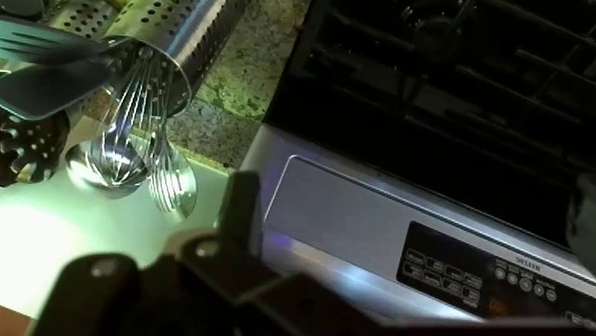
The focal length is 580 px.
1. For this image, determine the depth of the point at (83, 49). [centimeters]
61.3 cm
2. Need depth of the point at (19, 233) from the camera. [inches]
29.7 in
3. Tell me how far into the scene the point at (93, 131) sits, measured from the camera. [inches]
28.7 in
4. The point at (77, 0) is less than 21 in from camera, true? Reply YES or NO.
NO
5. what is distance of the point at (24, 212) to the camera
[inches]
30.3 in
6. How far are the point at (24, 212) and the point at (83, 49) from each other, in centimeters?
27.5 cm
